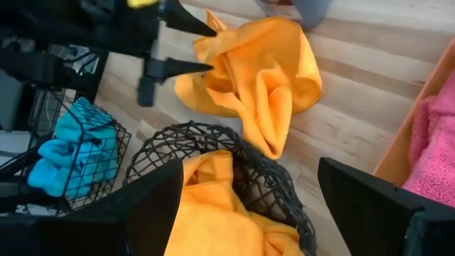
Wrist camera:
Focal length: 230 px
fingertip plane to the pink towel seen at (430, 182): 83 mm.
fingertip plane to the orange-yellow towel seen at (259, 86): 233 mm.
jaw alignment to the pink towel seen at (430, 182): Right by 172 mm / down by 63 mm.
